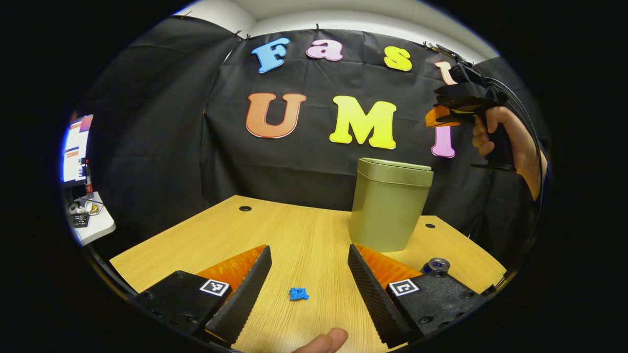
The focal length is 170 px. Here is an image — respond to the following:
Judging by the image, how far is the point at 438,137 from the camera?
2.154 feet

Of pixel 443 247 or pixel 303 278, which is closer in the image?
pixel 303 278

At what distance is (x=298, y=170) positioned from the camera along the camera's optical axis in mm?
738

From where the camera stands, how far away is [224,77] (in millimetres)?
688

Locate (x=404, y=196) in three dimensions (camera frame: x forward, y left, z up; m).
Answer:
(0.342, -0.213, -0.051)

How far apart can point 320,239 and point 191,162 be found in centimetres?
73.5

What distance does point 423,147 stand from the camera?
2.294 ft

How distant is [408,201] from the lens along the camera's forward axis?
0.343 metres

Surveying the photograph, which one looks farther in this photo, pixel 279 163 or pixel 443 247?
pixel 279 163

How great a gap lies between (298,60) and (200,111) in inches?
24.31

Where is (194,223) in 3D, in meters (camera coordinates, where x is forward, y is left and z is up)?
(0.396, 0.376, -0.166)

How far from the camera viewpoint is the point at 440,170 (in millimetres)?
662

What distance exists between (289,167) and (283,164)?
0.033m

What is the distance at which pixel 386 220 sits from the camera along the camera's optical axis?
1.186 feet

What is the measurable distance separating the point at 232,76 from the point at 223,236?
939 millimetres

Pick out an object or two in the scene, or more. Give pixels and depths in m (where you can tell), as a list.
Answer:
- pop can (437, 265)
- wooden desk (295, 234): 0.466 m
- lit screen (74, 149)
- pale green garbage bin (389, 208): 0.354 m
- small blue crumpled paper (298, 294): 0.219 m

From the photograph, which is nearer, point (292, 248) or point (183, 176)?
point (292, 248)

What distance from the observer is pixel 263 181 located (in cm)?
74.4
